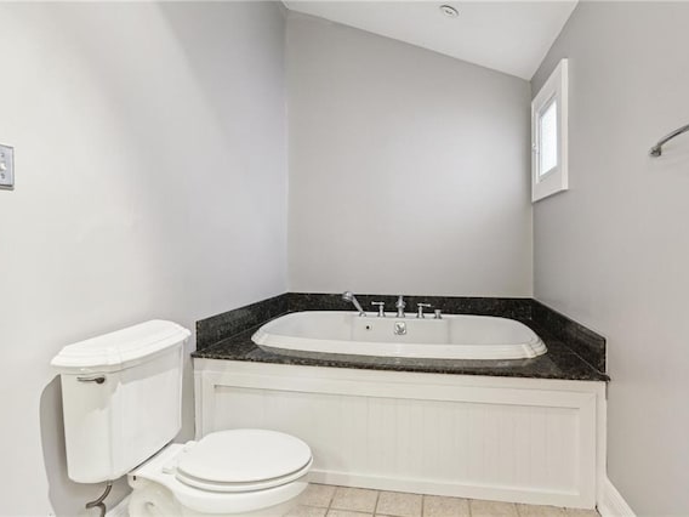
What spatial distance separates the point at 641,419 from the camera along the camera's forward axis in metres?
1.44

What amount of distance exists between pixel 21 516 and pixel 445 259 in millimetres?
2521

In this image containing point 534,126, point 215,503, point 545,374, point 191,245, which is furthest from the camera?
point 534,126

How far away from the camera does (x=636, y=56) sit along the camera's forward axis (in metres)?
1.45

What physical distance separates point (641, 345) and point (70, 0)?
7.23 feet

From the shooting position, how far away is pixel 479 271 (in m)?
2.99

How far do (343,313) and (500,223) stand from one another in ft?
4.13

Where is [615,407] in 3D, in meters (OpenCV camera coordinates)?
(1.06, 0.58, 1.65)

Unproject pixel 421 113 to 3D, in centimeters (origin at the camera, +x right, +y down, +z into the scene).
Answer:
(55, -103, 303)

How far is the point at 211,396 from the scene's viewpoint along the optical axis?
2.12m

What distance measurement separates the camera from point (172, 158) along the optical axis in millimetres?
1953

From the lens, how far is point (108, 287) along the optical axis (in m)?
1.59

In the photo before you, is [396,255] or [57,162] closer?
[57,162]

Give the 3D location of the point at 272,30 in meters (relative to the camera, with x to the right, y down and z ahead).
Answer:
(-0.49, -1.56, 2.96)

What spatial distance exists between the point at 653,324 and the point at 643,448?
44 centimetres

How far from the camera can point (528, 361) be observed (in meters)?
1.94

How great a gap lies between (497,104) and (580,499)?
2.35m

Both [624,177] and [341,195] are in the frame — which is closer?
[624,177]

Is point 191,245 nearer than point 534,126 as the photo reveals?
Yes

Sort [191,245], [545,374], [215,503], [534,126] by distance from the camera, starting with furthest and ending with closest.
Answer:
1. [534,126]
2. [191,245]
3. [545,374]
4. [215,503]

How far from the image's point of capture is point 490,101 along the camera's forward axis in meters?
2.92

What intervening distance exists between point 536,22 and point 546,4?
17cm

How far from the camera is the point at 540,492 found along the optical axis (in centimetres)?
182
